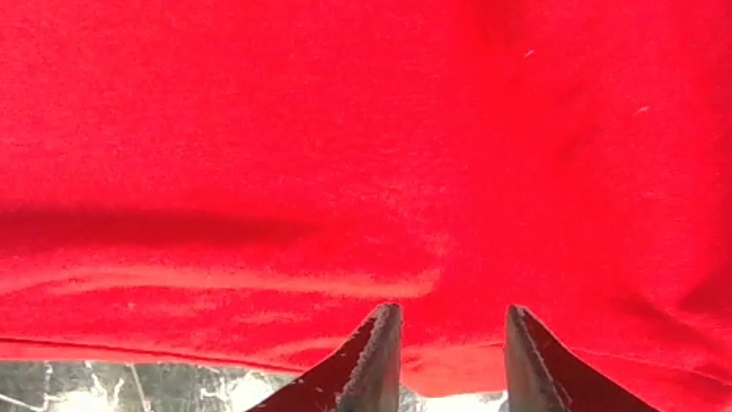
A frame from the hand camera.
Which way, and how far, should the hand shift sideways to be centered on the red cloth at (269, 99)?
left: 5.7 cm
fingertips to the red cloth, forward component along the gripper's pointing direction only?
7.5 cm
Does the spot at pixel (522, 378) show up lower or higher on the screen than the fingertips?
lower
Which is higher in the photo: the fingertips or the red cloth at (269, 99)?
the red cloth at (269, 99)
